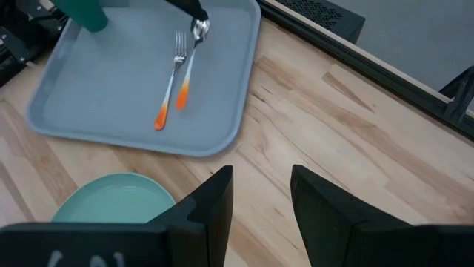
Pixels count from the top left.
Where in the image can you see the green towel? Not in frame
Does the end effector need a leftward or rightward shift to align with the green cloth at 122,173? Not in the image
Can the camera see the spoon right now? Yes
